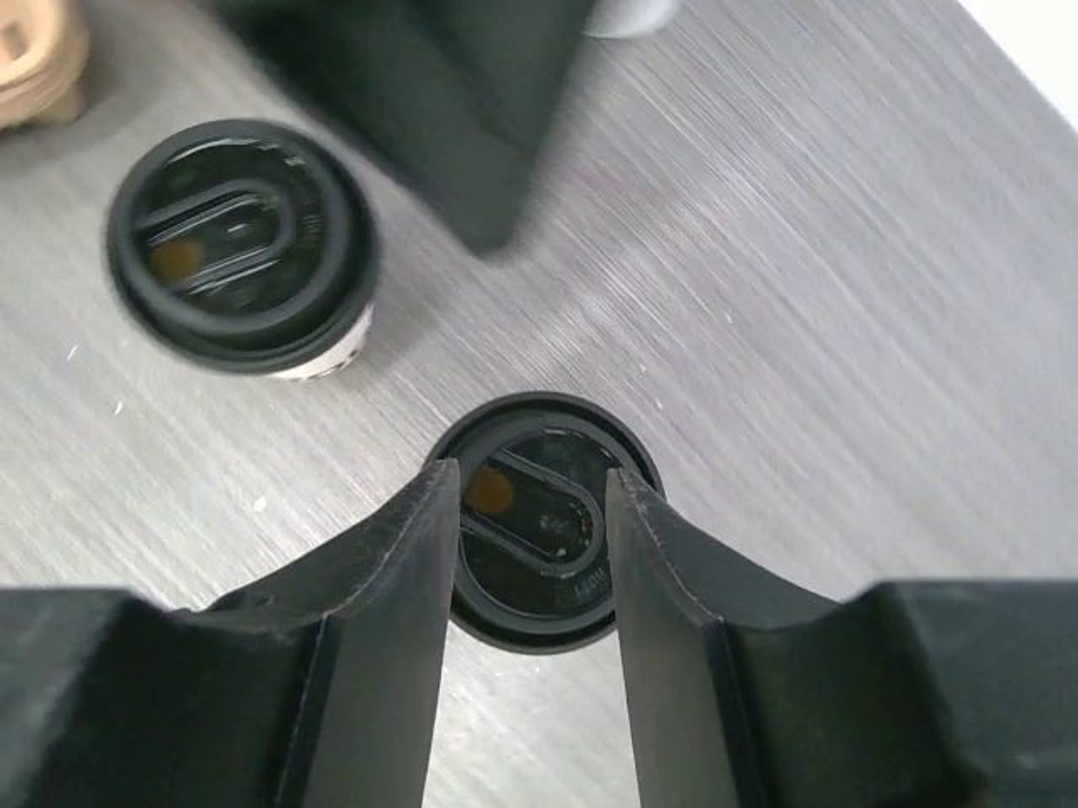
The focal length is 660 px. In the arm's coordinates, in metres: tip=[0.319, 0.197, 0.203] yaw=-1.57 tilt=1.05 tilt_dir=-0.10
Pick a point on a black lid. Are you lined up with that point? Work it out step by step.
Black lid: at (536, 453)
Where the gripper would land, going straight down: (498, 493)
Error right in the picture ~ 0.012 m
Error up in the picture ~ 0.013 m
Picture right, in the arm's axes = (cos(yaw), sin(yaw)) = (cos(-1.57), sin(-1.57)) = (0.001, -1.000)
Picture up, in the arm's axes = (-sin(yaw), cos(yaw)) = (1.000, 0.001)
Move = error right * picture right + error up * picture up = 0.012 * (0.001, -1.000) + 0.013 * (1.000, 0.001) = (0.013, -0.012) m
Target = tip + move = (0.319, 0.197) + (0.013, -0.012) = (0.332, 0.185) m
Distance to move = sqrt(0.013**2 + (-0.012)**2) = 0.018 m
Lined up (within 0.02 m)? 0.018 < 0.02, so yes
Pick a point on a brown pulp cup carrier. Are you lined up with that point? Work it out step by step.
Brown pulp cup carrier: at (42, 32)
Where the gripper would land, going straight down: (498, 493)
Error right in the picture ~ -0.185 m
Error up in the picture ~ 0.187 m
Picture right, in the arm's axes = (cos(yaw), sin(yaw)) = (cos(-1.57), sin(-1.57)) = (0.001, -1.000)
Picture up, in the arm's axes = (-sin(yaw), cos(yaw)) = (1.000, 0.001)
Move = error right * picture right + error up * picture up = -0.185 * (0.001, -1.000) + 0.187 * (1.000, 0.001) = (0.187, 0.185) m
Target = tip + move = (0.319, 0.197) + (0.187, 0.185) = (0.506, 0.382) m
Distance to move = sqrt(0.187**2 + 0.185**2) = 0.263 m
Lined up (within 0.02 m)? 0.263 >= 0.02, so no
